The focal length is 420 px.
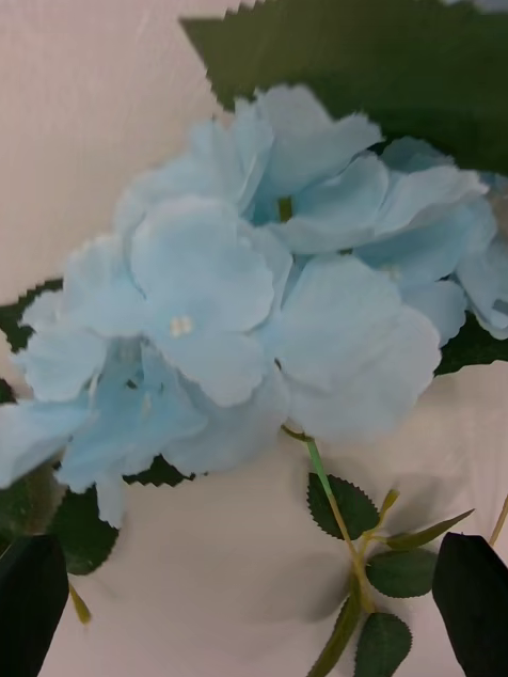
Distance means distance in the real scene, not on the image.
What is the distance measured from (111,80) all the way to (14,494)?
0.519ft

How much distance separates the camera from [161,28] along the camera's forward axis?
0.485 feet

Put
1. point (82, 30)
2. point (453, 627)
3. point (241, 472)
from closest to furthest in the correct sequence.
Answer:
point (453, 627) → point (82, 30) → point (241, 472)

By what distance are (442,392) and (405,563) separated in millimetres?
99

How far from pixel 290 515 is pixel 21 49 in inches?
8.73

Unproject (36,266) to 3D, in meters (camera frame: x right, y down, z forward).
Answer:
(-0.083, -0.028, 0.159)

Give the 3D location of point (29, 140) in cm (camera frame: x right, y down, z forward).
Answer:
(-8.1, -7.1, 14.9)

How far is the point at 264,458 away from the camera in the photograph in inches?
7.82

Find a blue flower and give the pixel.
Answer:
(244, 308)

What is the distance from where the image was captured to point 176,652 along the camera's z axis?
0.217 metres

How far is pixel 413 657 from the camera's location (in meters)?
0.253

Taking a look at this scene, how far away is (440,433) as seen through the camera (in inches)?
8.44

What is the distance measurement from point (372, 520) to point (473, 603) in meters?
0.130

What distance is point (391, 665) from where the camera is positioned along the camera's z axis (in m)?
0.228

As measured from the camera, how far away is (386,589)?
22.7 centimetres

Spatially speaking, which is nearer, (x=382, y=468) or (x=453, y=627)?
(x=453, y=627)

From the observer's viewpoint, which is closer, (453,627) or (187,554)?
(453,627)

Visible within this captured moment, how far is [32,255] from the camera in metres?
0.158
